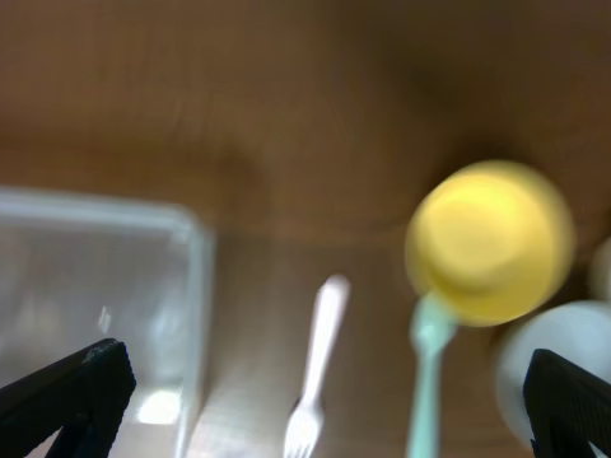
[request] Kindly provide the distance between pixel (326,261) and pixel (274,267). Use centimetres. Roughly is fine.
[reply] 5
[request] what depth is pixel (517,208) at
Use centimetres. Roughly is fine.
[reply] 35
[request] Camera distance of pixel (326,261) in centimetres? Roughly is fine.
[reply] 36
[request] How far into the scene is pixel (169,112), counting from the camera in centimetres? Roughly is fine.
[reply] 37
